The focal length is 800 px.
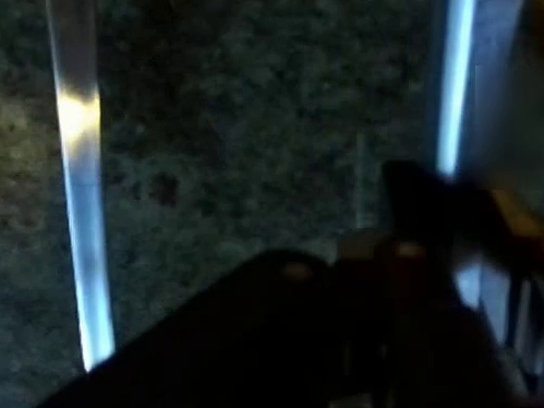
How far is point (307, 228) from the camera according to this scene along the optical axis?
0.250 metres

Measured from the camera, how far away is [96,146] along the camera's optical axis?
0.241 metres

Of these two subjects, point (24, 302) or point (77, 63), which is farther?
point (24, 302)

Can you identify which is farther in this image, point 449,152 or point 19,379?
point 19,379

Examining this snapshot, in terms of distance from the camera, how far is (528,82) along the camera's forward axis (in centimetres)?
23.5

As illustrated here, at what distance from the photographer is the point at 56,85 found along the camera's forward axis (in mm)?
236

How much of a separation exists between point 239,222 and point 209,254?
14mm

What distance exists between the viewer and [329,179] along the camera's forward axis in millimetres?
245

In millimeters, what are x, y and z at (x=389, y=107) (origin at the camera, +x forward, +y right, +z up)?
(236, 35, 29)

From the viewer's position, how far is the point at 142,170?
245 mm

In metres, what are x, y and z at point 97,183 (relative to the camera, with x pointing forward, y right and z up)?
(0.245, -0.053, 0.006)

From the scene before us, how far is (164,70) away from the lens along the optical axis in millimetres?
234

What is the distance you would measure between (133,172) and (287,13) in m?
0.067

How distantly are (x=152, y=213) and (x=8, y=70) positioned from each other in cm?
6.0

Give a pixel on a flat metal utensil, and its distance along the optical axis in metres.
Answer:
(77,67), 0.231 metres

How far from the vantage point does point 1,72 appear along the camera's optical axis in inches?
9.26

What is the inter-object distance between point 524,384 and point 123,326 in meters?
0.158

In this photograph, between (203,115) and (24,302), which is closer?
(203,115)
